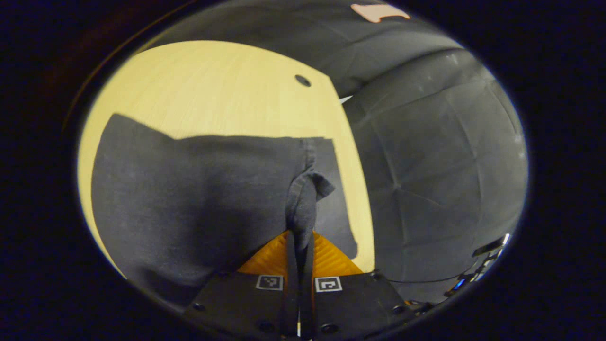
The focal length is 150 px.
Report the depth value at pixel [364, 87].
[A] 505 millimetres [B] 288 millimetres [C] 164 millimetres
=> [A]
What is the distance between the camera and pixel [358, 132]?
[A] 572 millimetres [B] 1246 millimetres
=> [A]
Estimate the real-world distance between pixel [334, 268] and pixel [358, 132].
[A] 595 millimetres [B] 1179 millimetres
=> [A]
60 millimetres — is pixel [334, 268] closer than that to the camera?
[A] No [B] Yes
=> [A]
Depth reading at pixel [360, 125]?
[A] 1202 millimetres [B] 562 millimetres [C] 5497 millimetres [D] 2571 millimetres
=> [B]
